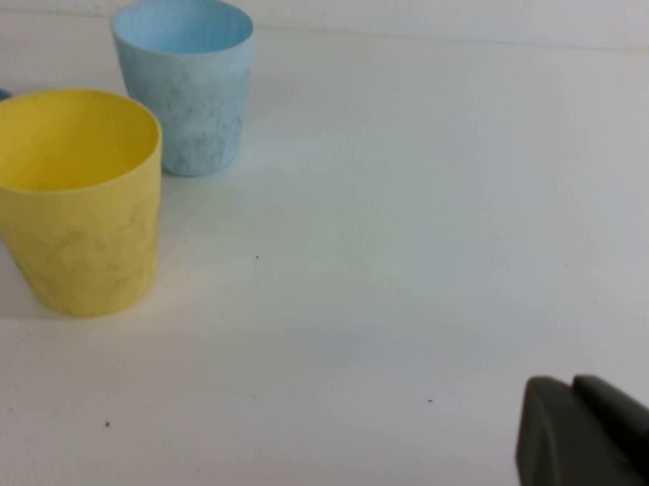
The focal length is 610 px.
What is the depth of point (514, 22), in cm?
58.1
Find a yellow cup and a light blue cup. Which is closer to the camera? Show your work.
Yellow cup: at (79, 149), depth: about 29.3 cm
Light blue cup: at (201, 34), depth: about 37.5 cm
Comparison: 29.3 < 37.5
Closer to the camera: yellow cup
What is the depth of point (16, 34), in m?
0.498
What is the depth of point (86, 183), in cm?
30.5
